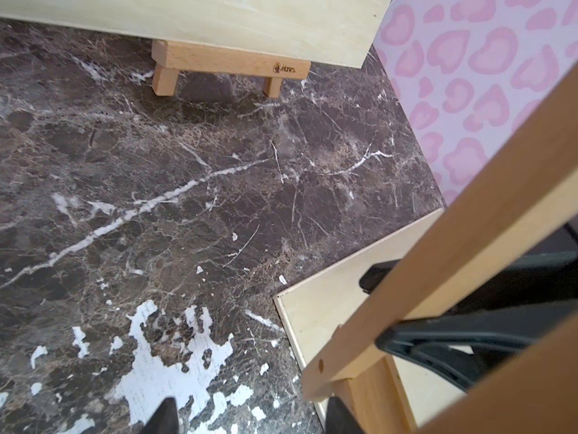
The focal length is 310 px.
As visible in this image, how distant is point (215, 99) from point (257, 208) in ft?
0.424

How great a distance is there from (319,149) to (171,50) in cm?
24.1

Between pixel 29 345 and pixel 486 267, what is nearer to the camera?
pixel 486 267

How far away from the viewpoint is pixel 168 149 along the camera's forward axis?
0.292m

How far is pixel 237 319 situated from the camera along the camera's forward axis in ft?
0.910

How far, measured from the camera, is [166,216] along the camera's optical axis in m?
0.267

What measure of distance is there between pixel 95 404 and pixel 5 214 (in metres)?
0.137

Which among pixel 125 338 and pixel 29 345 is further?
pixel 125 338

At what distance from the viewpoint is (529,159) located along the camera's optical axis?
0.081 metres

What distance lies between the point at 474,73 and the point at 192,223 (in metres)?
0.648

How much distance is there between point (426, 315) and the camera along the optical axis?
0.119 meters

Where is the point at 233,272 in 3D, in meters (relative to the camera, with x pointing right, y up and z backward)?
(-0.055, -0.050, -0.292)

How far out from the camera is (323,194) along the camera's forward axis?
0.423m

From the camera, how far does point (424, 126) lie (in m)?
0.737

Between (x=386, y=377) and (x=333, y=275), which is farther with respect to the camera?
(x=333, y=275)

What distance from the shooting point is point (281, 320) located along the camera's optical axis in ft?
1.004

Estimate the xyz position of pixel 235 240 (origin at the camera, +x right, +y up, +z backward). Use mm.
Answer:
(-56, -23, -306)

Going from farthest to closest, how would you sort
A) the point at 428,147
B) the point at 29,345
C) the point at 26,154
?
the point at 428,147
the point at 26,154
the point at 29,345

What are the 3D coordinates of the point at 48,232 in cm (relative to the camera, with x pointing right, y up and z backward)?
(-17.4, -1.1, -20.3)

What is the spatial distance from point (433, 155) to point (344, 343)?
2.204 ft

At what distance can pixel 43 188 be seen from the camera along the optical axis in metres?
0.211

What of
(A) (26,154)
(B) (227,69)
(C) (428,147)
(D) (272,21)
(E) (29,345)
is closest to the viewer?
(E) (29,345)

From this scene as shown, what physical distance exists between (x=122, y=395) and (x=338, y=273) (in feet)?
0.848
